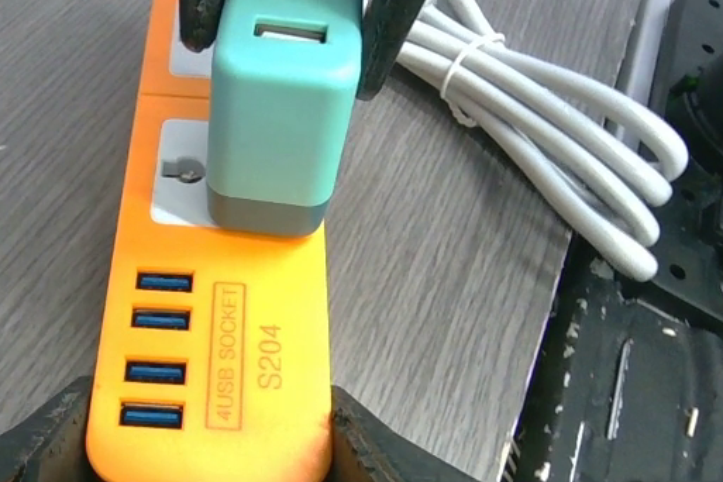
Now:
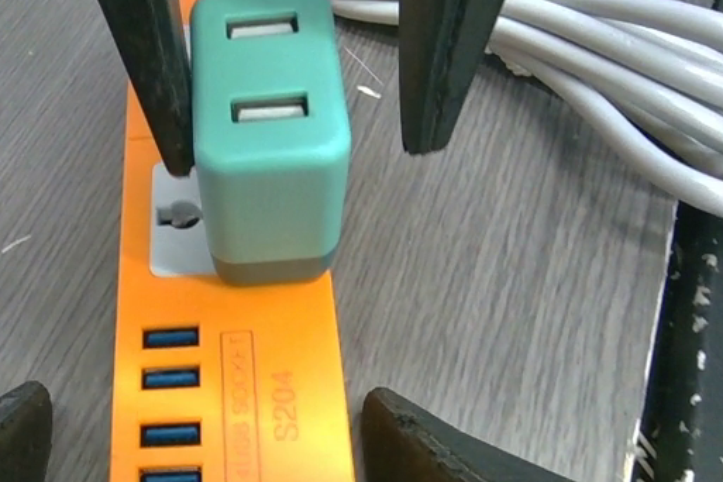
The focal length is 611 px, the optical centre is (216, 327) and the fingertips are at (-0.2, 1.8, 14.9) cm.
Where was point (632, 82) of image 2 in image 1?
[557, 137]
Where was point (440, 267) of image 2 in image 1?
[381, 263]
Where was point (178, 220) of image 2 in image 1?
[182, 175]
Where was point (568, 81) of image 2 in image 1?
[506, 129]
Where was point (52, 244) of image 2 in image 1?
[28, 160]
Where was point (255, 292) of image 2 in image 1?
[251, 246]
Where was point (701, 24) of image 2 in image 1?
[614, 103]
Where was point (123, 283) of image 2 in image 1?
[123, 222]
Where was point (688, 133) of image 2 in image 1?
[595, 187]
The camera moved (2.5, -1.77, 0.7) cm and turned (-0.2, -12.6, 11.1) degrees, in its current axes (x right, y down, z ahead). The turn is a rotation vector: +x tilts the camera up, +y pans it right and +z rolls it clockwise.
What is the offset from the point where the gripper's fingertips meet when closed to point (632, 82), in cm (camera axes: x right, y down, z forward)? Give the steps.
Same point in image 1: (557, 137)
Lens distortion: small
Without the rotation = (557, 137) rotated by (0.2, 12.6, -11.1) degrees = (707, 17)
Disparity in x = 707 - 632 = 75 px
Pixels from centre = 707 - 216 = 491 px
Depth = (focal length * move right - pixels from centre * move ahead) / disparity = (611 * 2.5 - 491 * 0.7) / 75 = (1527.5 - 343.7) / 75 = 1183.8 / 75 = 15.8 cm
Right of the camera ~ 10.9 cm
Down from the camera ~ -6.5 cm
Offset = (right, down, depth) - fingertips = (10.9, -6.5, 15.8) - (-0.2, 1.8, 14.9) = (11.1, -8.3, 0.9) cm
Would closing now pinch that exact spot? no
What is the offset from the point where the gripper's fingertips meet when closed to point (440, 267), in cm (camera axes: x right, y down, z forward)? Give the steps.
Same point in image 1: (381, 263)
Lens distortion: small
Without the rotation = (381, 263) rotated by (0.2, 12.6, -11.1) degrees = (518, 208)
Disparity in x = 518 - 440 = 78 px
Pixels from centre = 518 - 216 = 302 px
Depth = (focal length * move right - pixels from centre * move ahead) / disparity = (611 * 2.5 - 302 * 0.7) / 78 = (1527.5 - 211.4) / 78 = 1316.1 / 78 = 16.9 cm
Right of the camera = (x - centre x) * depth / focal length = (440 - 216) * 16.9 / 611 = 6.2 cm
Down from the camera = (y - centre y) * depth / focal length = (267 - 327) * 16.9 / 611 = -1.7 cm
Offset = (right, down, depth) - fingertips = (6.2, -1.7, 16.9) - (-0.2, 1.8, 14.9) = (6.4, -3.5, 2.0) cm
Would closing now pinch that exact spot? no
